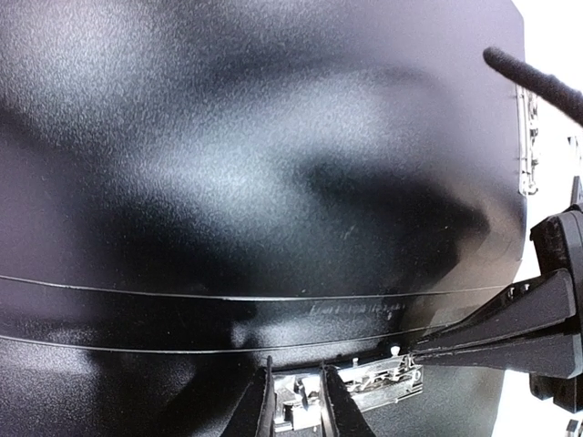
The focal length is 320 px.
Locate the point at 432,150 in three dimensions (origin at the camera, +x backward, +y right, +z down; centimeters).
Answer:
(-15.3, 7.2, -3.5)

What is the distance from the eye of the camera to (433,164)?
153 millimetres

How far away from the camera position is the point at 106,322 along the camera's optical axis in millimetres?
81

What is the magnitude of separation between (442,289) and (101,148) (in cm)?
16.6

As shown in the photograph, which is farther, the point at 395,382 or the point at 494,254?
the point at 494,254

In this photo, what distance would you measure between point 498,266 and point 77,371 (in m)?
0.251

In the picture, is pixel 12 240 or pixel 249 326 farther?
pixel 249 326

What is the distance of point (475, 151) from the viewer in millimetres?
178

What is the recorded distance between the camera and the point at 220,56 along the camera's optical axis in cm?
10.0

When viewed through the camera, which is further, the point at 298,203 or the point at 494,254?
the point at 494,254

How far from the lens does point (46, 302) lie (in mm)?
71

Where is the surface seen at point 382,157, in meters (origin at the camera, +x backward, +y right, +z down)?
(-0.134, 0.039, -0.027)

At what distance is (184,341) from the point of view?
0.302 ft

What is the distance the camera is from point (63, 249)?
0.075m

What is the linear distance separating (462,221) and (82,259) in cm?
18.1

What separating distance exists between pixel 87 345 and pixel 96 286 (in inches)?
0.74

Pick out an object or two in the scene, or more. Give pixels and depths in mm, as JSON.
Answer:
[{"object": "black folder", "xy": [229, 137], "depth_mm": 102}]

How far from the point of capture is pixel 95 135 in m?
0.079
